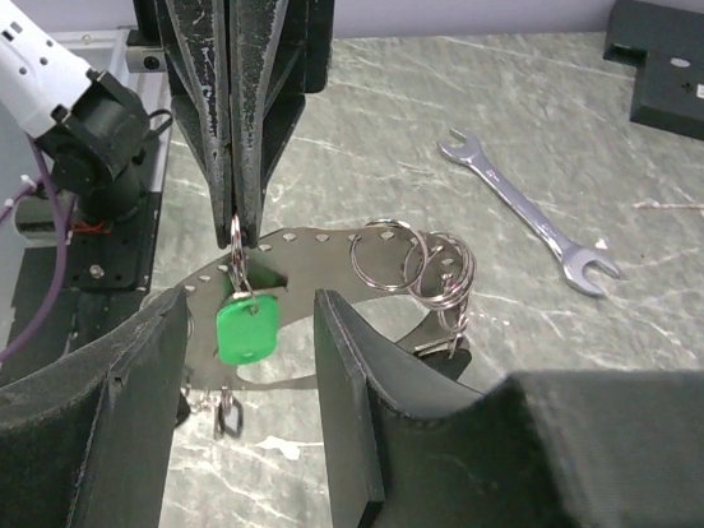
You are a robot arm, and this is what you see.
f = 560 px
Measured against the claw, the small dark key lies left.
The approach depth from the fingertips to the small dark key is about 9.7 cm.
